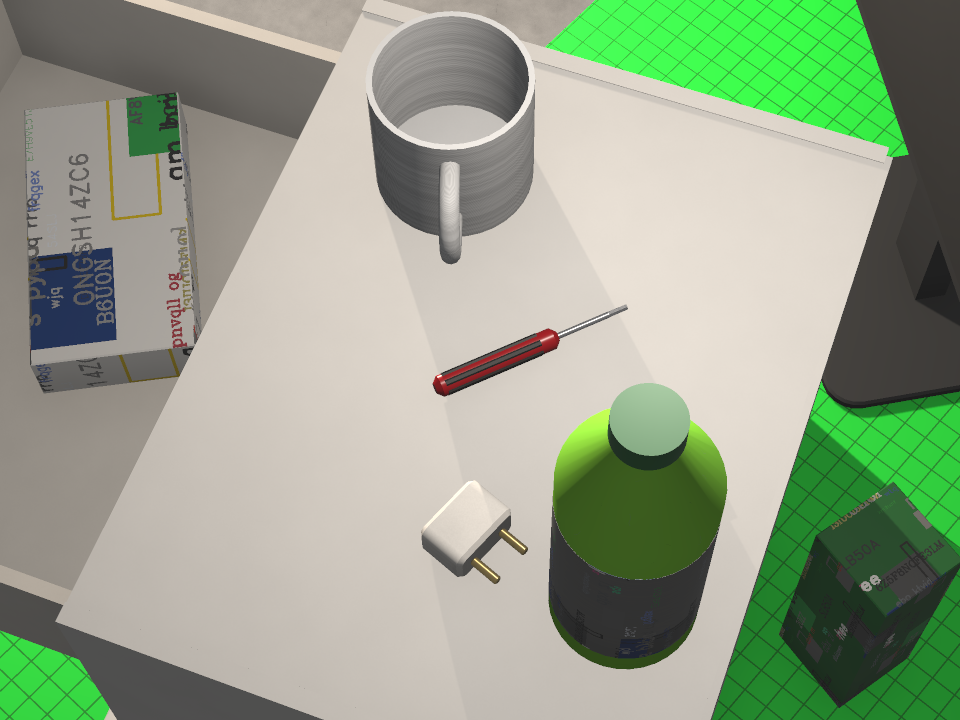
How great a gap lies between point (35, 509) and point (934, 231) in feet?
2.437

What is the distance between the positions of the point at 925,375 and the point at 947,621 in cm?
20.1

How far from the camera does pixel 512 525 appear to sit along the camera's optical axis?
877 mm

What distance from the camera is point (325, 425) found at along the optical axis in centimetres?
90.3

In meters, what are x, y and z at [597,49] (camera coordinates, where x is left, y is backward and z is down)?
(-0.103, -1.646, -0.272)

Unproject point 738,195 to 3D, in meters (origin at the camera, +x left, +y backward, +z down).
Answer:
(-0.132, -0.960, -0.084)

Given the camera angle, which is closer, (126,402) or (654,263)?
(654,263)

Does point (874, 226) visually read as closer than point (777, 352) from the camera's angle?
No

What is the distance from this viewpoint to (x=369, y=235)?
952 mm

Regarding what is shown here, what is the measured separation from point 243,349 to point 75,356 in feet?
0.476

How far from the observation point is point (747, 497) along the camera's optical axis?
882 mm

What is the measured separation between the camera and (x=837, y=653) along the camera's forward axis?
4.290ft

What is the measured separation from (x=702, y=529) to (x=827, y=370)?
779 mm

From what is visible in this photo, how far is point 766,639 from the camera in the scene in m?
1.393

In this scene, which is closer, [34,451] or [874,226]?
[34,451]

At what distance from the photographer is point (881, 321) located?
1504 mm

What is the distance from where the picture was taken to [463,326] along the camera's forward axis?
927 mm
